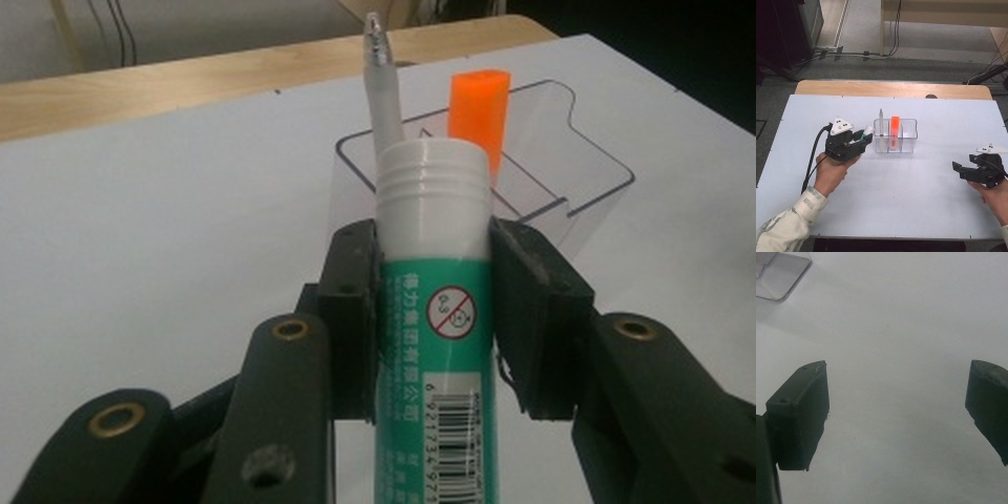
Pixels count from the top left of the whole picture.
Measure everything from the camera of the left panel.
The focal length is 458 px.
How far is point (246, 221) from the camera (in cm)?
26.3
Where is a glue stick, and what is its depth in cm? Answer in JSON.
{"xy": [433, 314], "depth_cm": 9.1}
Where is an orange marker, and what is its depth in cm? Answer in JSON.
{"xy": [478, 110], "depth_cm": 17.3}
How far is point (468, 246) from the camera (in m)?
0.096
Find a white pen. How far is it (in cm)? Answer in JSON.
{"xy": [383, 95], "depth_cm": 15.4}
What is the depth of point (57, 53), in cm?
149.5
